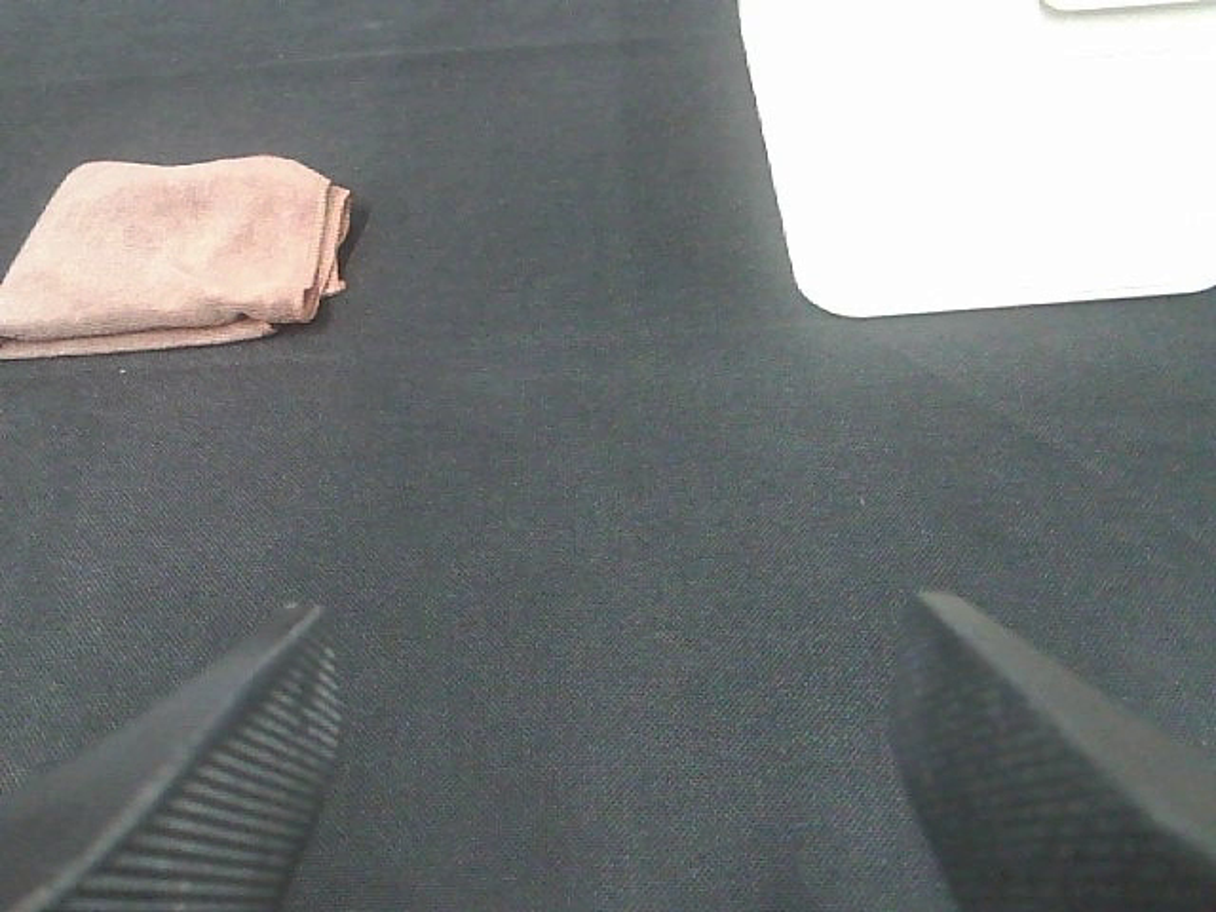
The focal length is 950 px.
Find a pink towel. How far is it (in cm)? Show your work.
Position in the image: (217, 251)
Endpoints: (14, 262), (338, 244)
Size in pixels = sqrt((338 - 14)^2 + (262 - 244)^2) = 324 px
Real size: about 17.4 cm
Distance = focal length * real size / size in pixels = 950 * 17.4 / 324 = 51.0 cm
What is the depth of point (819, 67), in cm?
58.0
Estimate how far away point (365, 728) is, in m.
0.368
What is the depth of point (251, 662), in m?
0.099
